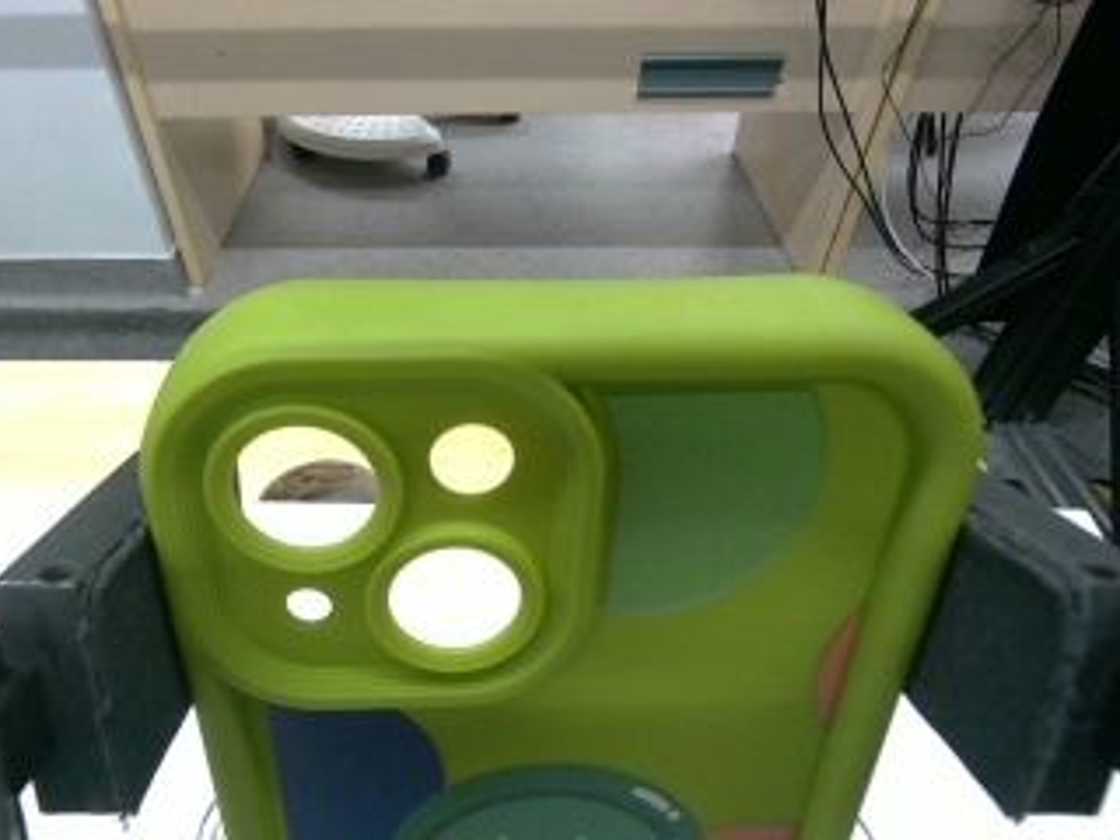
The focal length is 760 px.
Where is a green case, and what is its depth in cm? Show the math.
Pixel: (586, 642)
Edge pixels: (162, 558), (943, 558)
Span in pixels = 943 - 162 = 781 px
Real span ≈ 7.4 cm
Depth = focal length * real span / span in pixels = 760 * 7.4 / 781 = 7.2 cm
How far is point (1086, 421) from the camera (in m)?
1.181
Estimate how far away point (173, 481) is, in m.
0.067
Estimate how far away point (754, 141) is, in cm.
168.6
